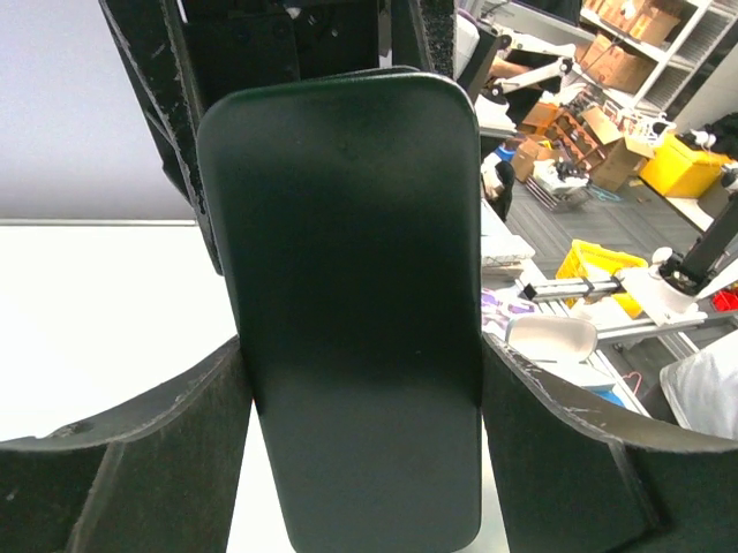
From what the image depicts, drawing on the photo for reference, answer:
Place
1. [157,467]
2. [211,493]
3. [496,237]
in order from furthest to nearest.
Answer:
[496,237] → [211,493] → [157,467]

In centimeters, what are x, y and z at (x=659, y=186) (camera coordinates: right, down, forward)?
(253.2, -83.2, 395.1)

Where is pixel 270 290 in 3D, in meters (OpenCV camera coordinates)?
(-0.028, 0.003, 0.122)

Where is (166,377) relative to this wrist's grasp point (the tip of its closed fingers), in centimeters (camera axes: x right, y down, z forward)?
(-26.0, 10.6, 41.8)

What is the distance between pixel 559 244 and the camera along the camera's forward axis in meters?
2.87

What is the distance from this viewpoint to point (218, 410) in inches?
4.18

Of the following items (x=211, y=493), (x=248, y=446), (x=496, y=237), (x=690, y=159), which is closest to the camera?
(x=211, y=493)

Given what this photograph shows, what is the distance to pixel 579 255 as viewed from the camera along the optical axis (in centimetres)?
232.5

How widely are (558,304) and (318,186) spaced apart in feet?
2.96

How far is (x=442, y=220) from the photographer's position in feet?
0.39

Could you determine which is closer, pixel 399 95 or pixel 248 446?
pixel 399 95

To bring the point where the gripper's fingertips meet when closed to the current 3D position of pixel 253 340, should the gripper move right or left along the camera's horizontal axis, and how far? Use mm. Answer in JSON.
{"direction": "left", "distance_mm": 32}

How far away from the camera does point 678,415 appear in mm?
871

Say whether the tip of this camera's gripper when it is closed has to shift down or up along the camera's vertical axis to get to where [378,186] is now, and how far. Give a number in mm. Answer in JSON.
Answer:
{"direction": "up", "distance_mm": 42}

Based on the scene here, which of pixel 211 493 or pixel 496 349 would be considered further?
pixel 496 349

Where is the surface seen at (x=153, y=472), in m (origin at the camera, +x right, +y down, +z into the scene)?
(-0.037, 0.033, 0.076)

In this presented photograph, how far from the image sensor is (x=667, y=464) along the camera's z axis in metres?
0.05

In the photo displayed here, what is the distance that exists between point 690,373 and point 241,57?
39.56 inches

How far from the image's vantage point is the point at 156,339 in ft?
1.97

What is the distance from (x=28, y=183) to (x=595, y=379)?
0.95 meters

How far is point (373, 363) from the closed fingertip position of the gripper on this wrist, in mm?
22

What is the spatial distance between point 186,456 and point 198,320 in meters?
0.59

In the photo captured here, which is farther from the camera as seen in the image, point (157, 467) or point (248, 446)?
point (248, 446)

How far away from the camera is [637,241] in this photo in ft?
10.73

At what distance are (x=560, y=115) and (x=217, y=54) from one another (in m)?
4.08

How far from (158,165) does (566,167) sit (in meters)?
3.19

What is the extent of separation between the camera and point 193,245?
741 mm
